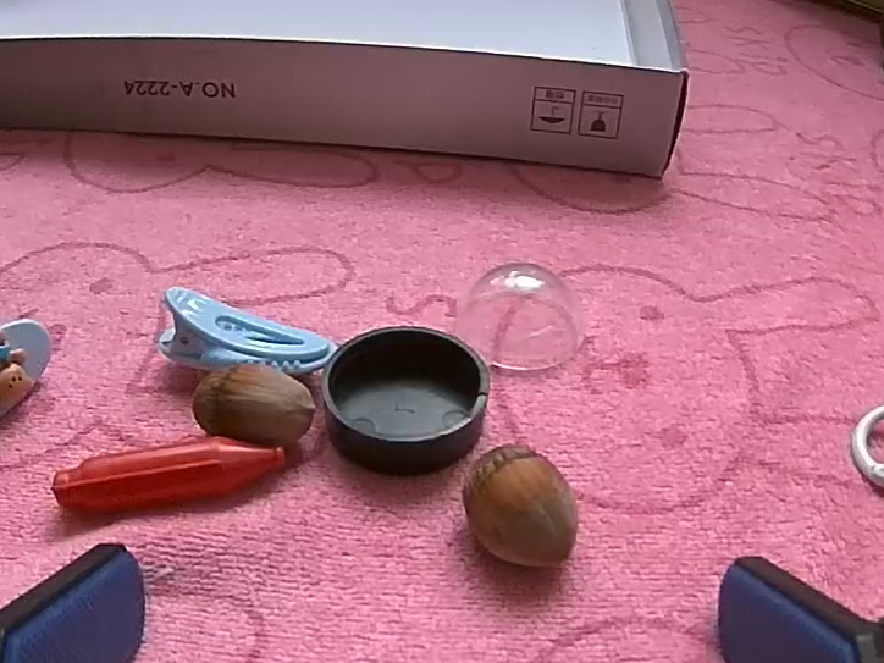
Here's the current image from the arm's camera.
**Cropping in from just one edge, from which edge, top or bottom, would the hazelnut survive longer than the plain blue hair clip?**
top

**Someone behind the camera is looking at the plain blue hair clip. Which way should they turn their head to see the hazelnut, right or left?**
right

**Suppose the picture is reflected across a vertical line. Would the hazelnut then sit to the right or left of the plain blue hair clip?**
left

